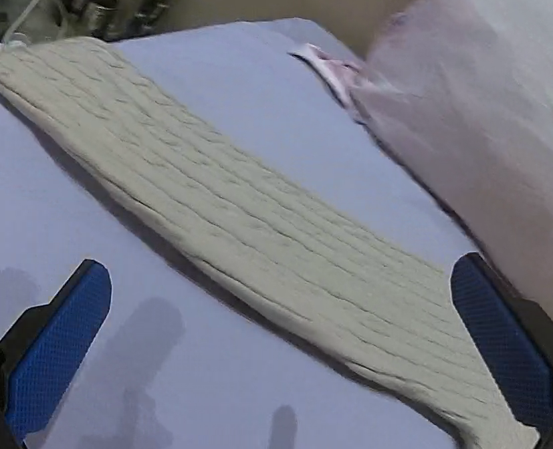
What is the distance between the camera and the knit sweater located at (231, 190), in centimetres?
19.6
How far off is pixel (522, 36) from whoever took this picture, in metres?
0.273
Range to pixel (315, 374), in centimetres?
17.1
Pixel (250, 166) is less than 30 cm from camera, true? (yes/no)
yes
